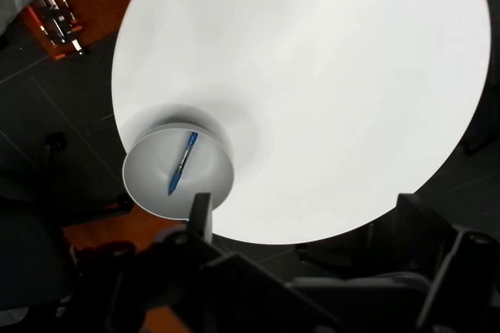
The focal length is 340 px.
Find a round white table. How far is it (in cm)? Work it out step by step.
Position in the image: (332, 116)
Edges: (115, 122), (470, 122)
Size in pixels = 470 - 115 = 355 px
Real size ≈ 60.5 cm
Depth = focal length × real size / size in pixels = 340 × 60.5 / 355 = 57.9 cm
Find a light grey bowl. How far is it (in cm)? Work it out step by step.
Position in the image: (147, 180)
Edges: (127, 191), (226, 151)
Size in pixels = √((226 - 127)² + (191 - 151)²) = 107 px
Real size ≈ 16.8 cm
Depth = focal length × real size / size in pixels = 340 × 16.8 / 107 = 53.4 cm
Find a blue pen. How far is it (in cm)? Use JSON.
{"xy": [181, 165], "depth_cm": 58.0}
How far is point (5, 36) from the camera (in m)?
1.088
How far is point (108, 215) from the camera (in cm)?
137.8
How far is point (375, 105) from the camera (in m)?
0.563
